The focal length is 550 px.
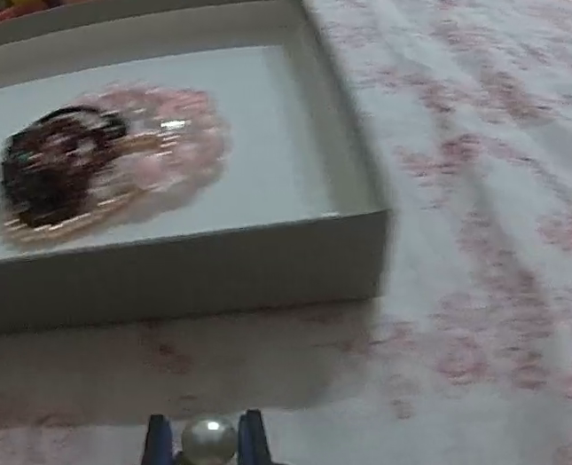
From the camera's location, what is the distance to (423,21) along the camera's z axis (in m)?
0.316

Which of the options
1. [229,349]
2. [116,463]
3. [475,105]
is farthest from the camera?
[475,105]

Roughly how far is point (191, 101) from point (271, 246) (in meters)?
0.111

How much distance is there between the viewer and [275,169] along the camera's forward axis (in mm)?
209

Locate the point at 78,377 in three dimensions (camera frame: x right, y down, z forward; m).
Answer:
(-0.060, 0.041, 0.145)

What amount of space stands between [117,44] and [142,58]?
20 mm

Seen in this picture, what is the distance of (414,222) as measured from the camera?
7.36 inches

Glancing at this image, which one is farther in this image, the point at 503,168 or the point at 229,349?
the point at 503,168

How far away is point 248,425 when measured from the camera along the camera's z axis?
111 mm

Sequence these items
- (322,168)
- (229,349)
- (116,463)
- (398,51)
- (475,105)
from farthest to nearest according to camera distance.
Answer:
(398,51)
(475,105)
(322,168)
(229,349)
(116,463)

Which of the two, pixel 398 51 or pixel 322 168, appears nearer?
pixel 322 168

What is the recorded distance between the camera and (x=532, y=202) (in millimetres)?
193

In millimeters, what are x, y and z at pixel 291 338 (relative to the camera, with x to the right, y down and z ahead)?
(2, 30, 154)

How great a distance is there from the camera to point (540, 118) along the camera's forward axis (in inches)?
9.29

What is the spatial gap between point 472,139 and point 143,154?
0.442ft

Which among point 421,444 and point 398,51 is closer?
point 421,444

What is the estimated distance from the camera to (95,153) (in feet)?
0.639

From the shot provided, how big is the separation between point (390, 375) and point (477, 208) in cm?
7.9

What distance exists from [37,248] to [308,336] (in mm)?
103

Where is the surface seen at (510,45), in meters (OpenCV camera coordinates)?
(0.136, -0.113, 0.294)

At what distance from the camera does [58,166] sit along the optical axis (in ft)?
0.621

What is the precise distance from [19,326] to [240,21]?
21.3 cm

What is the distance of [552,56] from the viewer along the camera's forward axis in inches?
11.30
